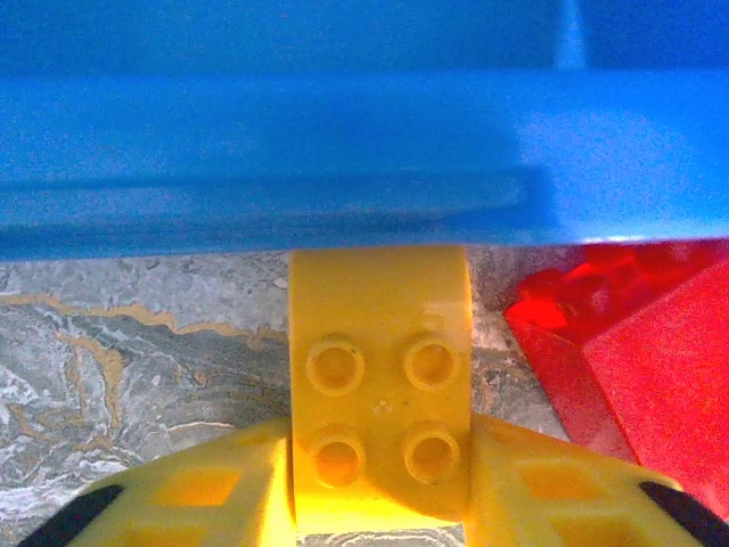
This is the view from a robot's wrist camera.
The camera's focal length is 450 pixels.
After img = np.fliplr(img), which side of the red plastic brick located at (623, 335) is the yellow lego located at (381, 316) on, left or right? Right
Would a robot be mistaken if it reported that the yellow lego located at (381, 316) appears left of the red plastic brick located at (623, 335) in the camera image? No
